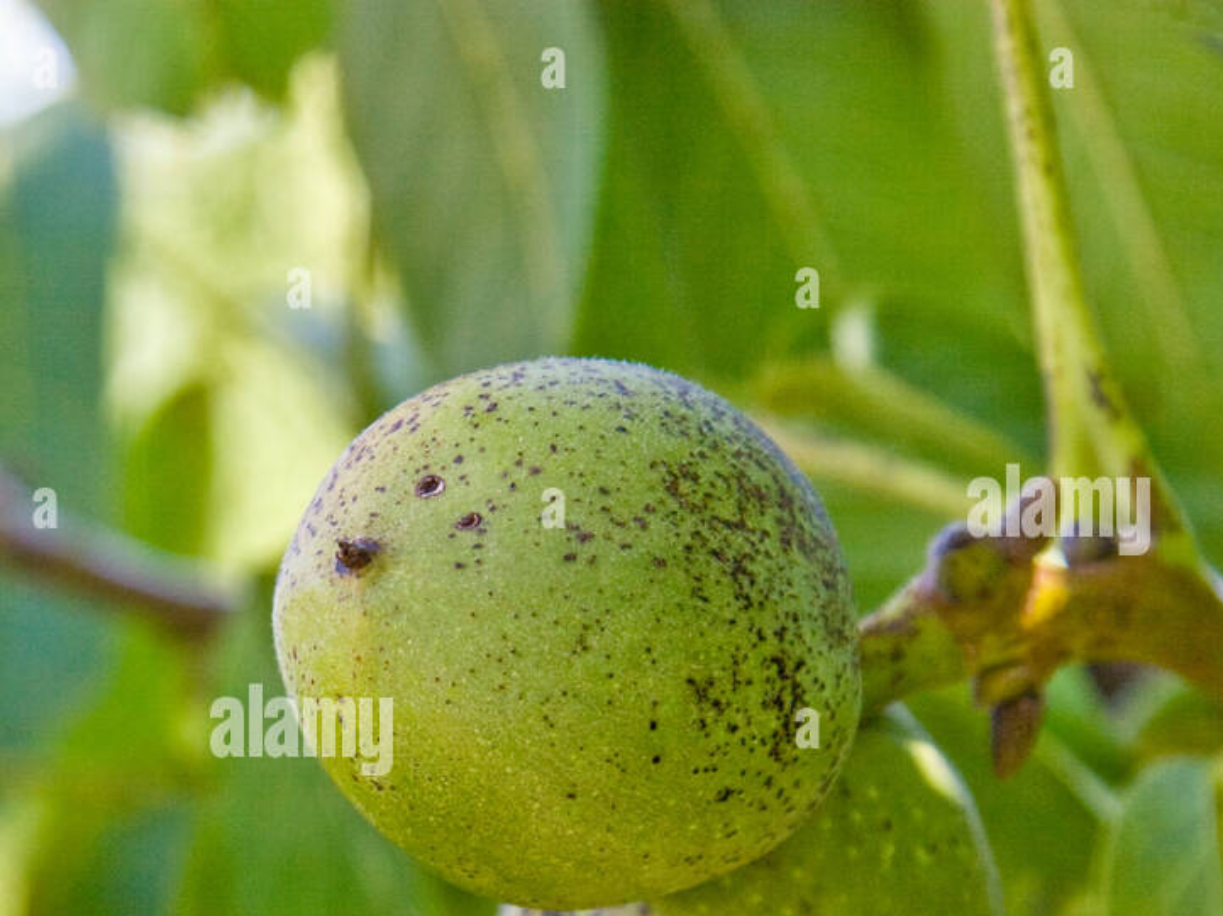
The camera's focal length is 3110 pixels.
- the spot at (190, 500) further than 0.92 m from cam
(Y/N)
- N
- the brown stem at (1091, 627) further than 0.1 m from cam
(Y/N)
- Y
- the green walnut at (573, 632) further than 0.1 m from cam
(Y/N)
- Y
- the spot at (932, 322) further than 0.21 m from cam
(Y/N)
- Y
